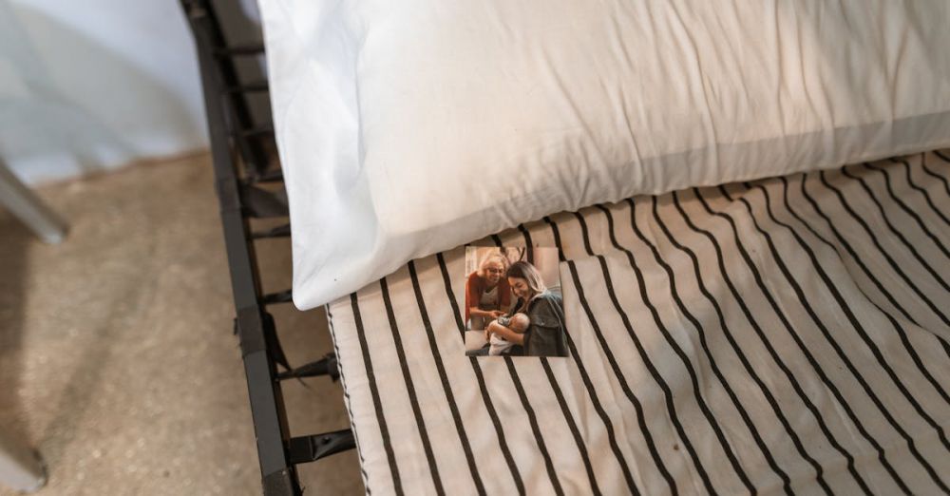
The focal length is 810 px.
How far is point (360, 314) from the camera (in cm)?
71.9
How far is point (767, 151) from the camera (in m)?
0.729
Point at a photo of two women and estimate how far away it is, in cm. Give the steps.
Location: (514, 302)
Endpoints: (498, 248), (529, 355)
Size in pixels = √((529 − 498)² + (355 − 248)²) = 111 px
Real size ≈ 10.0 cm
Depth = focal length × real size / size in pixels = 810 × 10.0 / 111 = 73.0 cm
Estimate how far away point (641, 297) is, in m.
0.730
